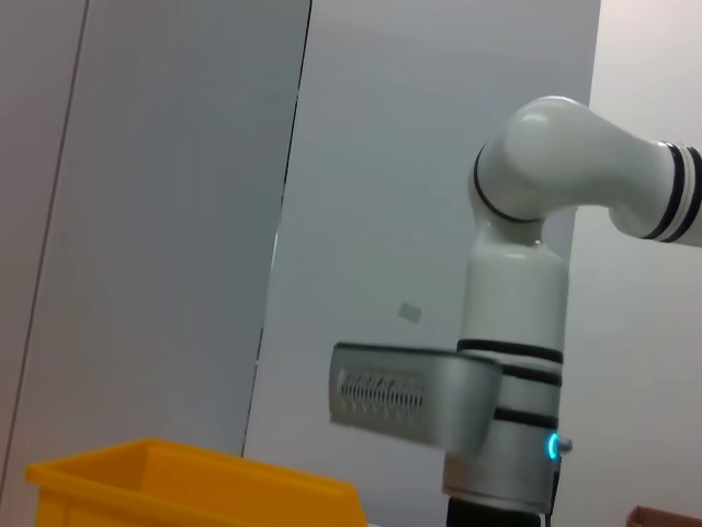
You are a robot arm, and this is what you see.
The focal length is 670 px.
Q1. What depth would a depth sensor at the camera report for the surface at (258, 275), in cm? Number only.
A1. 90.6

Q2. Which has the lower depth value, the surface at (626, 456) or the surface at (346, 473)?
A2. surface at (346, 473)

Q3. I need to know: is the surface at (530, 73) over 50 cm from the camera? (yes/no)
A3. Yes.

Q4. The surface at (346, 473) and the surface at (414, 157): distance, in cm? Number only.
A4. 44.3

Q5. Farther one, the surface at (120, 414) or the surface at (414, 157)?
A5. surface at (414, 157)

Q6. Looking at this photo, what's the depth of the surface at (695, 489), in cm? Number only.
A6. 237.6

